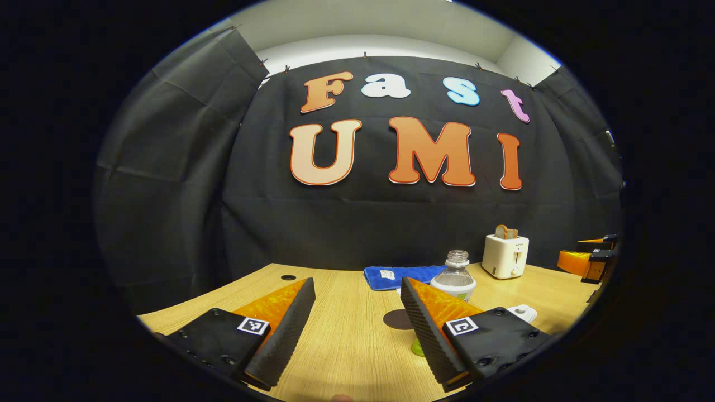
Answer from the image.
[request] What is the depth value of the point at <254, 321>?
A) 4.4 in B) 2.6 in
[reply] B
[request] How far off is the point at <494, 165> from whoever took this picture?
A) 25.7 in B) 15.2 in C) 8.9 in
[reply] A
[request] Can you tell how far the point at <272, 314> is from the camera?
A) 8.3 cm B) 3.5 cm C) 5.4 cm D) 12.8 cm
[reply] A
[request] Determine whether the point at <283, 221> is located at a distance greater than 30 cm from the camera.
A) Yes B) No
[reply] A
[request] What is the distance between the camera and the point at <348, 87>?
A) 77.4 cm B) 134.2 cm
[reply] A
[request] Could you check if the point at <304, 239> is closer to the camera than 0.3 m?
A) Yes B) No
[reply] B
